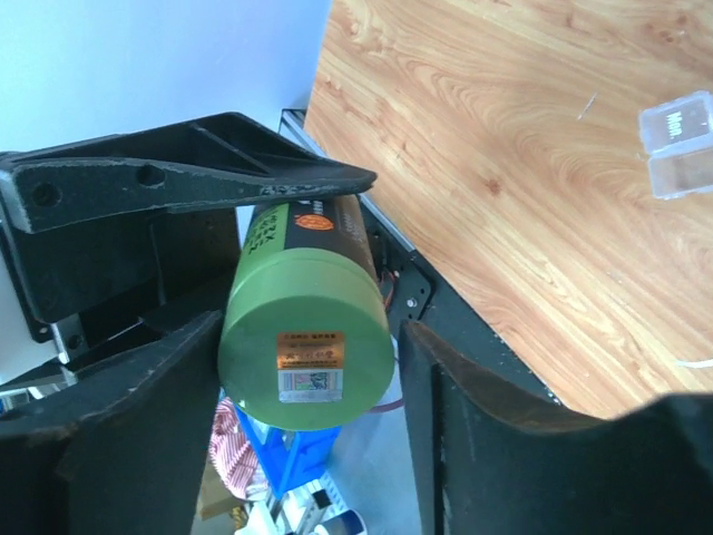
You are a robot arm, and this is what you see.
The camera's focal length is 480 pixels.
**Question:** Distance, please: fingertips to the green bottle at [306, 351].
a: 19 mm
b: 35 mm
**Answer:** a

